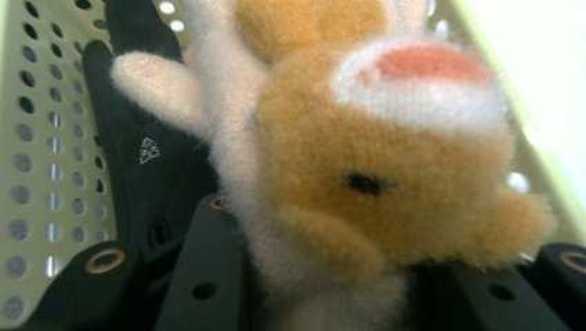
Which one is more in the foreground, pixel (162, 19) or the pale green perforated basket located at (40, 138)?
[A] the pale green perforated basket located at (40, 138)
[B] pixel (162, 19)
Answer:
[A] the pale green perforated basket located at (40, 138)
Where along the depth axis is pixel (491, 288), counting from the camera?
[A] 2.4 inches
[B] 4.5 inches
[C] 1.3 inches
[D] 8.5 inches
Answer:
[A] 2.4 inches
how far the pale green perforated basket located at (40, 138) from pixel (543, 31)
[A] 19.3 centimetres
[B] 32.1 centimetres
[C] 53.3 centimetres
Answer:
[B] 32.1 centimetres
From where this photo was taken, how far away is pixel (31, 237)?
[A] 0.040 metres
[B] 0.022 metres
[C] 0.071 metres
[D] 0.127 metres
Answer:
[D] 0.127 metres
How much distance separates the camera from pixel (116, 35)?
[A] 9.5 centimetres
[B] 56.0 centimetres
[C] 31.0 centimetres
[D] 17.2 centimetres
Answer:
[D] 17.2 centimetres
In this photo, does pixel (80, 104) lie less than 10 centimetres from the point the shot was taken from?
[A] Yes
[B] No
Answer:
[B] No
